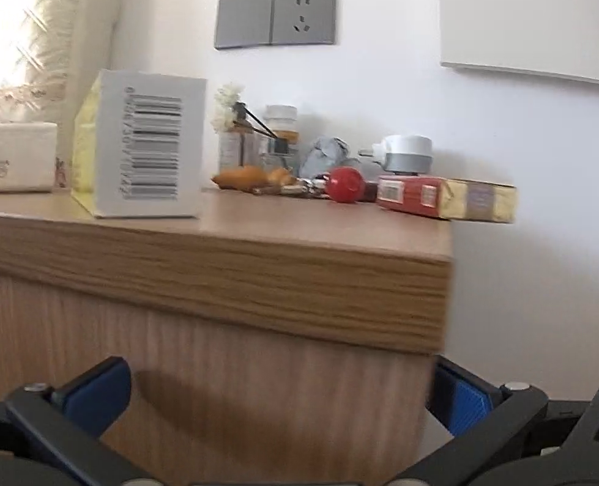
- point (522, 35) depth (from camera): 47.3 cm
- point (309, 370) camera range: 12.5 cm
- estimated 3D distance, point (184, 239) to point (186, 128): 5.1 cm
- depth reading for point (452, 203): 23.2 cm
- dist point (452, 203) to point (309, 370): 14.4 cm
- point (10, 168) depth from viewpoint: 30.7 cm
- range to point (184, 239): 12.6 cm
- estimated depth of point (153, 401): 14.7 cm
